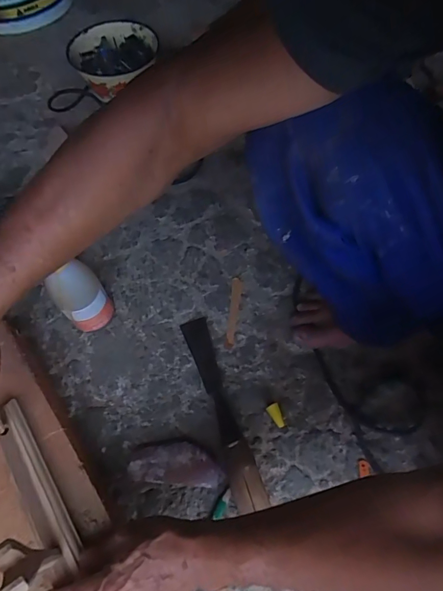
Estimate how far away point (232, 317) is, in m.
0.63
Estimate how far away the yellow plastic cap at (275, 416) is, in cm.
55.1
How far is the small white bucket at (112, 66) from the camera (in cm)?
85.5
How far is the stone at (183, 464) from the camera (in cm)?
52.3
